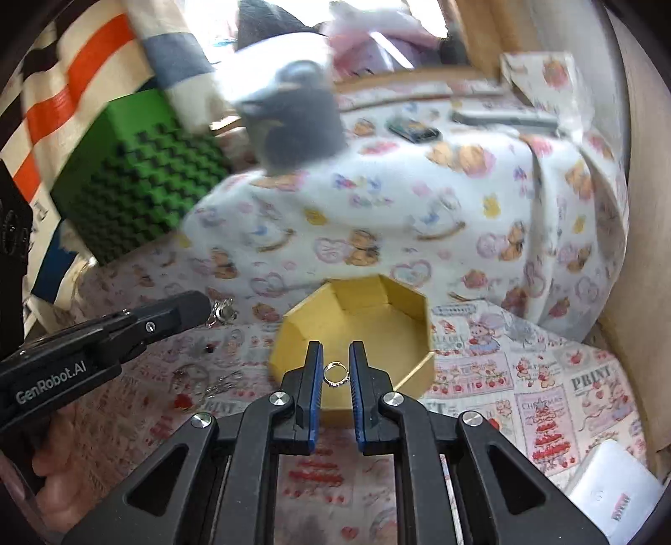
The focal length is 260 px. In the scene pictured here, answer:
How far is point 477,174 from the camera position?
0.479ft

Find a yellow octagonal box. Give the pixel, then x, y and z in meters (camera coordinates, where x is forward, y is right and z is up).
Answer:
(360, 293), at (0.239, 0.023, -0.010)

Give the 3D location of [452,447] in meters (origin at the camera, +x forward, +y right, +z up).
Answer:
(0.063, 0.037, -0.052)

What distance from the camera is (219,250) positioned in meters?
0.221

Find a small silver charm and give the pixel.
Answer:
(222, 312)

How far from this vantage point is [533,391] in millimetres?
146

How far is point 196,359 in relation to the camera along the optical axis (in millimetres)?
265

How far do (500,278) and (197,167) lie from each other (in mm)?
315

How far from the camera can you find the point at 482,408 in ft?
0.487

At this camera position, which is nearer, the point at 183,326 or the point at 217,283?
the point at 183,326

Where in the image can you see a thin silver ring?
[335, 374]

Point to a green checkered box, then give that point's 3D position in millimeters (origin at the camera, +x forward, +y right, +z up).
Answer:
(139,180), at (149, -158, 82)

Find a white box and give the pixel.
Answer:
(617, 494)

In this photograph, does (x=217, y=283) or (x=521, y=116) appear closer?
(x=521, y=116)

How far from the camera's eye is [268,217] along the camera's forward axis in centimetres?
19.6

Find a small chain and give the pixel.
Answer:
(222, 382)

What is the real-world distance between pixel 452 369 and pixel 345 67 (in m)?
0.377

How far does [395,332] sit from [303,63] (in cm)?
22.6

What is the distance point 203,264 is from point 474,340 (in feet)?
0.868

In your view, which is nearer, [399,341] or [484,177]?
[484,177]

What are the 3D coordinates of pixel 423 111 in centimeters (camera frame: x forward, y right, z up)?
(20.8, 8.9, 17.3)

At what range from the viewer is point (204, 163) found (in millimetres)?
225

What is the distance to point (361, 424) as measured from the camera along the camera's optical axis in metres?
0.073
